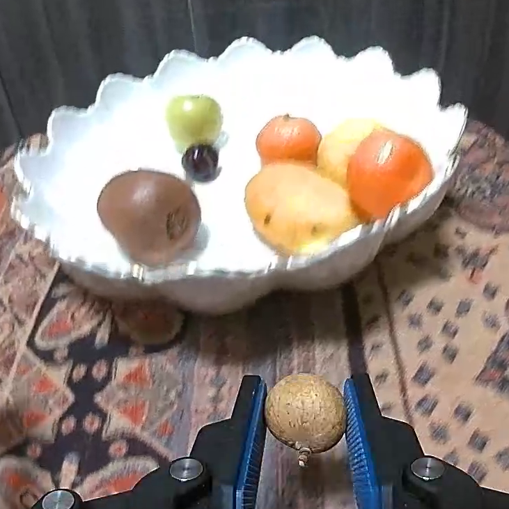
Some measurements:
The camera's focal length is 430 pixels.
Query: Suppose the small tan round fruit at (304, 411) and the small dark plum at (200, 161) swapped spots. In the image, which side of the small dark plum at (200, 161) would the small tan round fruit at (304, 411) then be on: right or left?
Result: left
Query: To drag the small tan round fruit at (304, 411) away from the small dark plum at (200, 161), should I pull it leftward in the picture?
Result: no
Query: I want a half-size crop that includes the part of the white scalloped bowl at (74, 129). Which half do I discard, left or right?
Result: right
